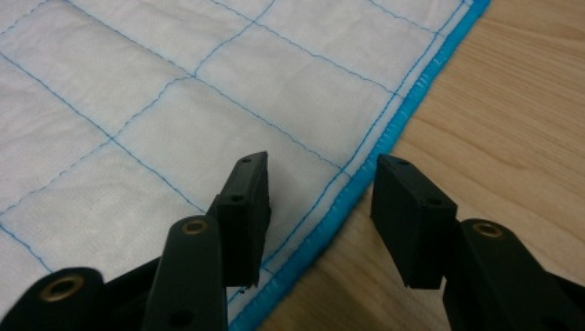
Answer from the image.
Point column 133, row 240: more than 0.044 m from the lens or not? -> yes
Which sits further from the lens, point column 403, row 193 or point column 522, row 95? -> It would be point column 522, row 95.
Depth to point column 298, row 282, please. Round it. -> 0.10 m, roughly.
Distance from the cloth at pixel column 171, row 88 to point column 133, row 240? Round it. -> Somewhere around 0.07 m.
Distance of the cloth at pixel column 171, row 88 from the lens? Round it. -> Around 0.14 m.
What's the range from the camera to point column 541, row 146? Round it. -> Maybe 0.12 m.
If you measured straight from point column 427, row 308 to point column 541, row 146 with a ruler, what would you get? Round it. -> It's about 0.08 m.
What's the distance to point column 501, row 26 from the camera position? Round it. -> Depth: 0.16 m.
